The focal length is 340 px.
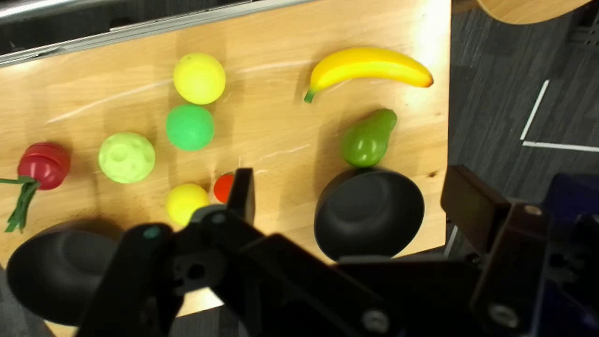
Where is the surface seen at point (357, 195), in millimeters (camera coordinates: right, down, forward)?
(91, 41, 555)

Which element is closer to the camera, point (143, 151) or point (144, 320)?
point (144, 320)

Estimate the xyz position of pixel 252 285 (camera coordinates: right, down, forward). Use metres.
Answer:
(-0.013, 0.031, 0.091)

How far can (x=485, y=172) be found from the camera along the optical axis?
1.55 m

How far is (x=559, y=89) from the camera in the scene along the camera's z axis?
4.686ft

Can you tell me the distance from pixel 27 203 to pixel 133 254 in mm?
384

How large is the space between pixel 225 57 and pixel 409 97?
26.5 cm

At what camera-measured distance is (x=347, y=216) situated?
1.871 feet

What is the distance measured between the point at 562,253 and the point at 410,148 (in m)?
0.44

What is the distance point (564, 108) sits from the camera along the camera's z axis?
147.1 cm

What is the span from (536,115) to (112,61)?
63.99 inches

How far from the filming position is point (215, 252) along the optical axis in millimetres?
105

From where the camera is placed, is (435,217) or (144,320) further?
(435,217)

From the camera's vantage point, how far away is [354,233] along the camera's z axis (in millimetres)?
580

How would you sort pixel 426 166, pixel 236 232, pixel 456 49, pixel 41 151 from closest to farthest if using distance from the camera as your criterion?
pixel 236 232
pixel 41 151
pixel 426 166
pixel 456 49

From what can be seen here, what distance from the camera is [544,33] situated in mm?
1317

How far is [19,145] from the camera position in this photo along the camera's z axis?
447mm

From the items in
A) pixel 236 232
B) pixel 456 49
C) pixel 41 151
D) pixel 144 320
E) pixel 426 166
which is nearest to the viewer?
pixel 144 320

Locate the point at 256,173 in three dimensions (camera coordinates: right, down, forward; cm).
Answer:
(-6.6, 0.5, 51.7)

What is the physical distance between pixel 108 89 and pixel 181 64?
0.376ft

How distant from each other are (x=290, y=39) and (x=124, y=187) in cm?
31.3

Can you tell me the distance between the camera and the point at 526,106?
56.79 inches

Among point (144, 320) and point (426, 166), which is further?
point (426, 166)
